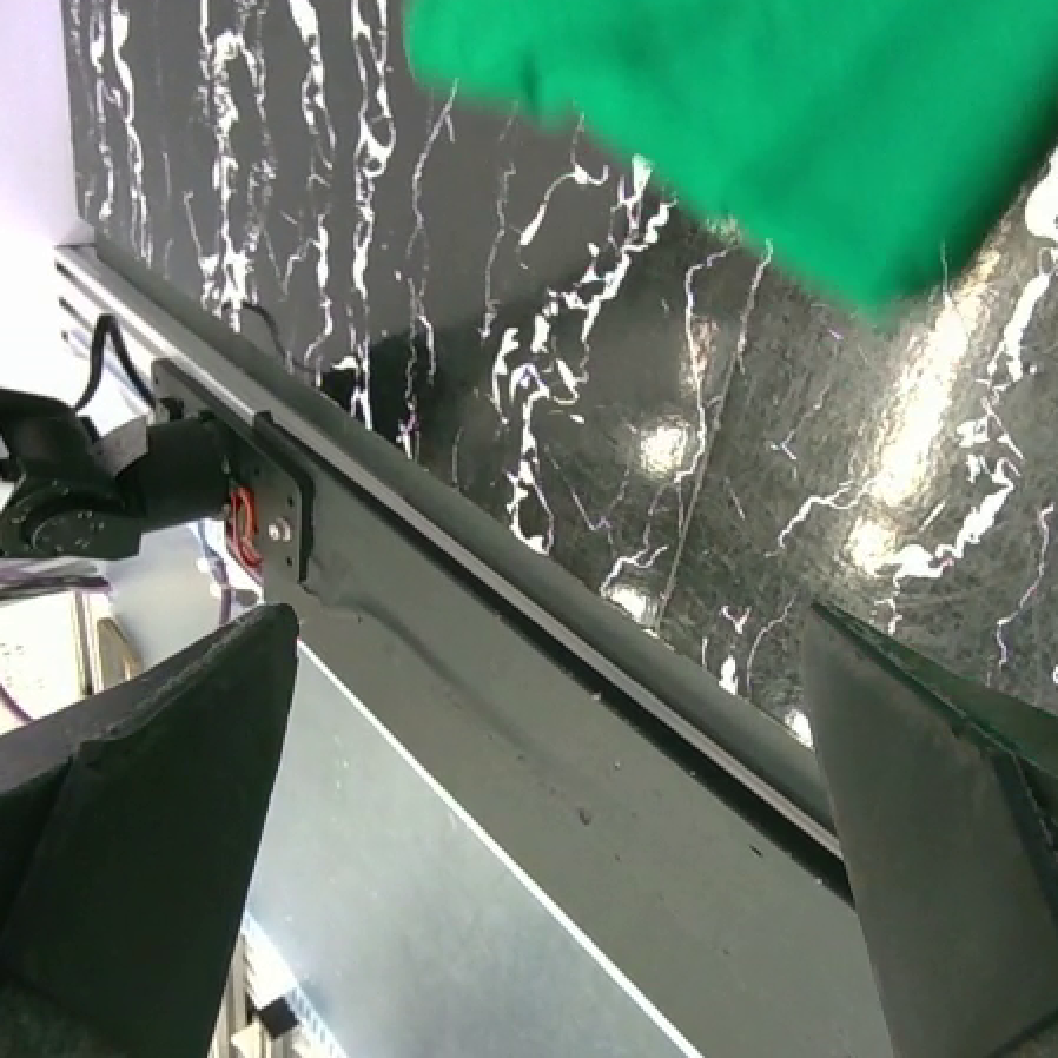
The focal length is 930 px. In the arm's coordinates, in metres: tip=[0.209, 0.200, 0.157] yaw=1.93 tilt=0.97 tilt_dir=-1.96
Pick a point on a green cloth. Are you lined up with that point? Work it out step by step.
Green cloth: at (842, 90)
Spot straight below the gripper: (952, 469)
Gap right in the picture ~ -0.032 m
Gap up in the picture ~ 0.096 m
Picture right, in the arm's axes = (cos(yaw), sin(yaw)) = (cos(1.93), sin(1.93)) = (-0.352, 0.936)
Picture up, in the arm's axes = (-sin(yaw), cos(yaw)) = (-0.936, -0.352)
Move = gap right * picture right + gap up * picture up = -0.032 * (-0.352, 0.936) + 0.096 * (-0.936, -0.352) = (-0.079, -0.064) m
Target = tip + move = (0.209, 0.200) + (-0.079, -0.064) = (0.130, 0.136) m
Distance to move = sqrt((-0.079)**2 + (-0.064)**2) = 0.102 m
Lined up (within 0.02 m)? 0.102 >= 0.02, so no
